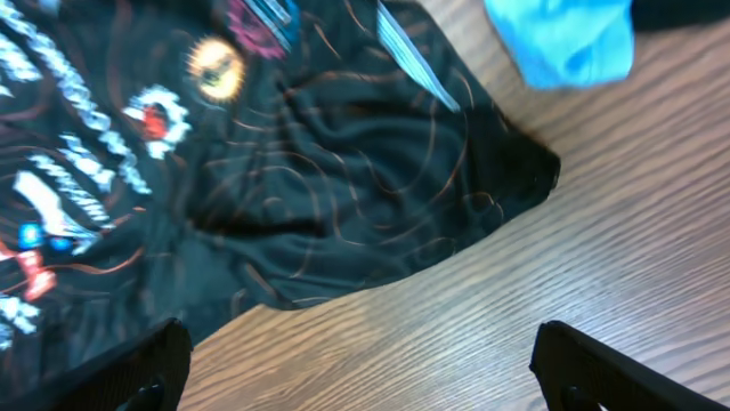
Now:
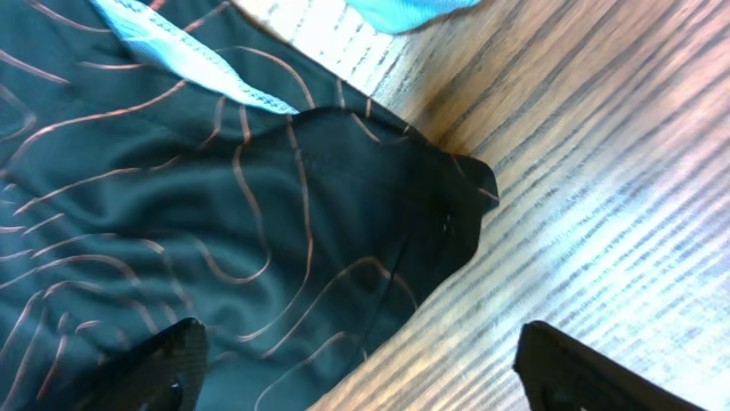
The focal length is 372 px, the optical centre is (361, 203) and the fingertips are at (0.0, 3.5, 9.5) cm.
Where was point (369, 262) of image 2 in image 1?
[483, 195]
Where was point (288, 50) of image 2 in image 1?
[472, 78]
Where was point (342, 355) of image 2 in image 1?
[438, 251]
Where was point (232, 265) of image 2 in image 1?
[386, 179]
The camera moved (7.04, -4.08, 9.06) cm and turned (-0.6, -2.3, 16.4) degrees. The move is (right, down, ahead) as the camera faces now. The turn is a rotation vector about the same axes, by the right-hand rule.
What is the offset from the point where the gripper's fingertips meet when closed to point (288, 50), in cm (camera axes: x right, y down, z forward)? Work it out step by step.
In image 1: (472, 78)
Lens distortion: small
With the camera's turn undone = (472, 78) rotated by (0.6, 2.3, -16.4) degrees = (448, 43)
Parallax in x = 448 − 288 = 160 px
Pixels from centre = 448 − 361 = 87 px
Depth = (focal length × move right − pixels from centre × move ahead) / parallax = (372 × 7.04 − 87 × 9.06) / 160 = (2618.88 − 788.22) / 160 = 1830.66 / 160 = 11.4 cm
Right of the camera = (x − centre x) × depth / focal length = (288 − 361) × 11.4 / 372 = -2.2 cm
Down from the camera = (y − centre y) × depth / focal length = (50 − 203) × 11.4 / 372 = -4.7 cm
From the fingertips = (right, down, depth) − fingertips = (-2.2, -4.7, 11.4) − (0.0, 3.5, 9.5) = (-2.2, -8.2, 1.9) cm
Is that point where the fingertips would close? no
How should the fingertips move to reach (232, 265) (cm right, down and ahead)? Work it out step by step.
In image 1: (386, 179)
Lens distortion: small
With the camera's turn undone = (386, 179) rotated by (0.6, 2.3, -16.4) degrees = (392, 167)
Parallax in x = 392 − 232 = 160 px
Pixels from centre = 392 − 361 = 31 px
Depth = (focal length × move right − pixels from centre × move ahead) / parallax = (372 × 7.04 − 31 × 9.06) / 160 = (2618.88 − 280.86) / 160 = 2338.02 / 160 = 14.6 cm
Right of the camera = (x − centre x) × depth / focal length = (232 − 361) × 14.6 / 372 = -5.1 cm
Down from the camera = (y − centre y) × depth / focal length = (265 − 203) × 14.6 / 372 = 2.4 cm
From the fingertips = (right, down, depth) − fingertips = (-5.1, 2.4, 14.6) − (0.0, 3.5, 9.5) = (-5.1, -1.1, 5.1) cm
Is that point where the fingertips would close? no
